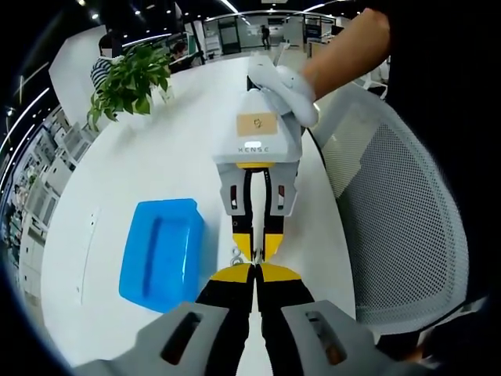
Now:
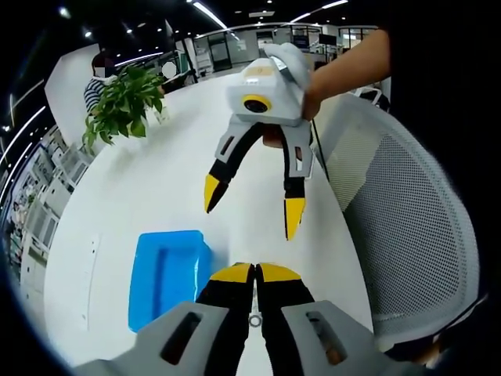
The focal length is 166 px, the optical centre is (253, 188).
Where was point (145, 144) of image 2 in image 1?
[149, 121]
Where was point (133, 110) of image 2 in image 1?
[139, 88]
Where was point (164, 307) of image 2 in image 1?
[155, 276]
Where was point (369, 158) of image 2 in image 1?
[366, 145]
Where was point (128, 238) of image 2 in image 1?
[126, 209]
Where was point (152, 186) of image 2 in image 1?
[153, 161]
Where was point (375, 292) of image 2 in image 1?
[362, 280]
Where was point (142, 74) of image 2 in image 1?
[149, 54]
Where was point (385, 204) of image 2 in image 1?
[378, 191]
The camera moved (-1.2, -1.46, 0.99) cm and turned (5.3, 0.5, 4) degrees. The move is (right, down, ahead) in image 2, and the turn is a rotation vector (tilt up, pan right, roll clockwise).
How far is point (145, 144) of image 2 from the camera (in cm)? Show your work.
In image 1: (149, 121)
Lens distortion: too large to triangulate
Estimated depth ≈ 57.3 cm
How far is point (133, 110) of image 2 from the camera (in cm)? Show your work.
In image 1: (139, 88)
Lens distortion: too large to triangulate
Estimated depth ≈ 39.3 cm
